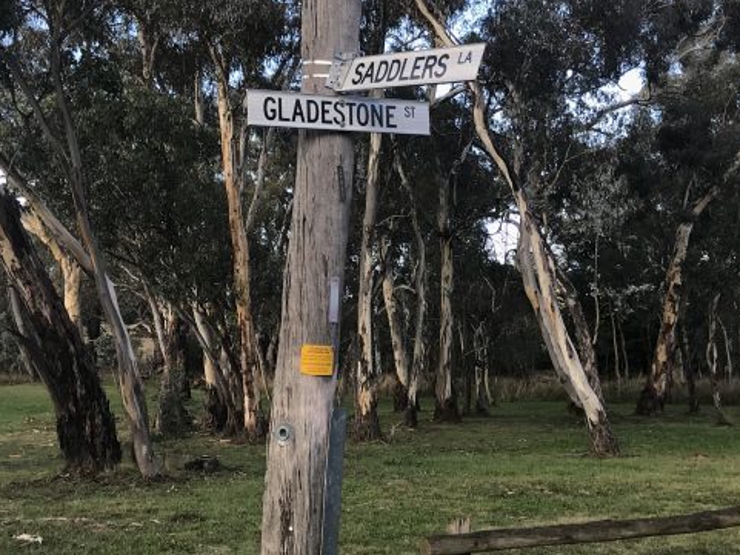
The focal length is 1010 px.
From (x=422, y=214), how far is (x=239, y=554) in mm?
23751

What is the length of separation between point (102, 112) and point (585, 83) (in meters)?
12.3

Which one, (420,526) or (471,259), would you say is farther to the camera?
(471,259)

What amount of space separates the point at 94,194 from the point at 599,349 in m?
35.6

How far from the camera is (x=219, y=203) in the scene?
24.6m

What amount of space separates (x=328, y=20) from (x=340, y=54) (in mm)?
205

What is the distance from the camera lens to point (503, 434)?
2678 cm

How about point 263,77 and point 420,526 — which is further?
point 263,77

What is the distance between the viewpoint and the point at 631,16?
80.2 feet

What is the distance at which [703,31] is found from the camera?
92.8ft

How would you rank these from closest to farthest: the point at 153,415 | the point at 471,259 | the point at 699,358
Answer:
the point at 153,415 < the point at 471,259 < the point at 699,358

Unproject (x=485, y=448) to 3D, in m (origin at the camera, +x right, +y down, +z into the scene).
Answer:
(2.54, 3.76, 22.40)

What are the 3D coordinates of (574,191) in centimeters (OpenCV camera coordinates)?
(671, -283, 3318)

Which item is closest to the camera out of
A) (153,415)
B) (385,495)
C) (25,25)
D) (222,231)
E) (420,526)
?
(420,526)

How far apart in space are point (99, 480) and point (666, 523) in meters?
10.0

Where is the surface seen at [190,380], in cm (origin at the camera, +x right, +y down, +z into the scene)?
(-767, 439, 4332)

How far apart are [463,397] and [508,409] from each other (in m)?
5.36

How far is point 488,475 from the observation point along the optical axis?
645 inches

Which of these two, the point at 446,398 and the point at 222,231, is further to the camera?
the point at 446,398

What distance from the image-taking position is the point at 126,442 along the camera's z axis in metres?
23.1

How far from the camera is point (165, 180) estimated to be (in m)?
22.2

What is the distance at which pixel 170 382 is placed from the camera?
26.4 meters

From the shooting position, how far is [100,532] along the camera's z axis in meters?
10.9
